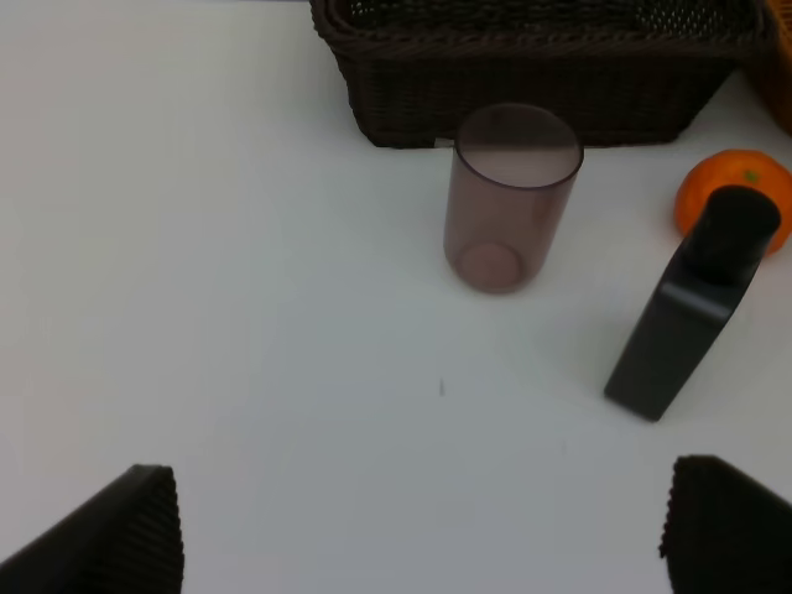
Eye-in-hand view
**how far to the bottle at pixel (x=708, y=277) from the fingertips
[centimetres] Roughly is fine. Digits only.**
25

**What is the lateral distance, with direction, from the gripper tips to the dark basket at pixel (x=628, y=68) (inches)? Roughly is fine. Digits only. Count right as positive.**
5

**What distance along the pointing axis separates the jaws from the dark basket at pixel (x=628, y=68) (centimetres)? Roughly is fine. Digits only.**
38

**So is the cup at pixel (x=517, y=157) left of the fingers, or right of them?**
right

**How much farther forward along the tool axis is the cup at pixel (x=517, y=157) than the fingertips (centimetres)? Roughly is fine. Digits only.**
30

